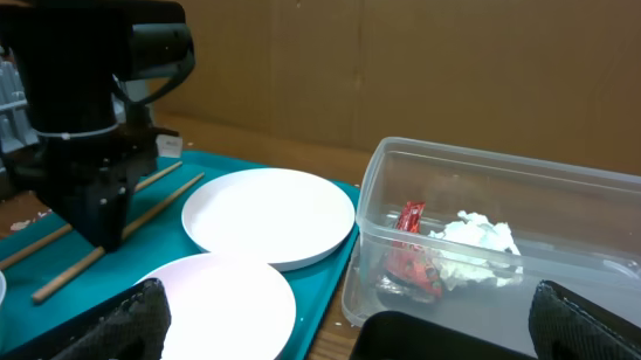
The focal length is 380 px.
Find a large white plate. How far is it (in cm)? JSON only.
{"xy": [271, 214], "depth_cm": 43.7}
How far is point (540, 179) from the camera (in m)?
0.408
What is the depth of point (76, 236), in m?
0.378
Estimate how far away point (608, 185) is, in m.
0.393
